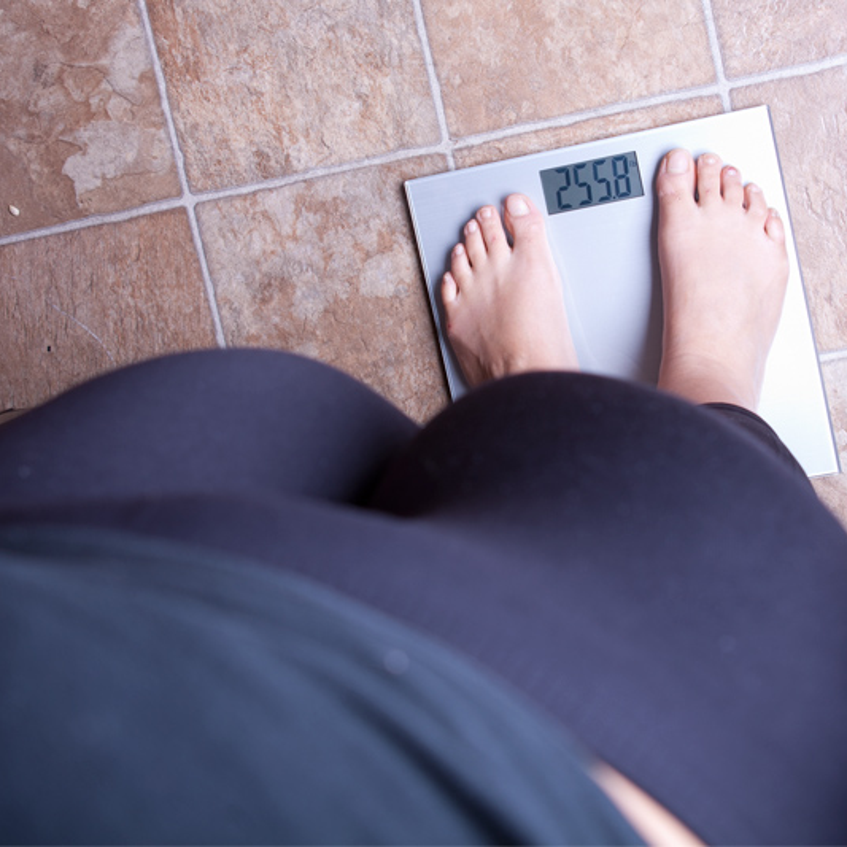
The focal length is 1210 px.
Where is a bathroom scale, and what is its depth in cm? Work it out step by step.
Pixel: (626, 256)
Opposite edges: (410, 180), (817, 358)
Size in pixels = √((817 - 410)² + (358 - 180)²) = 444 px
Physical size ≈ 36.0 cm
Depth = focal length · physical size / size in pixels = 1210 · 36.0 / 444 = 98.1 cm
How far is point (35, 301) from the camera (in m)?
1.020
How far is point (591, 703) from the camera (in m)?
0.474
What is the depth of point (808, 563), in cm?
53.3
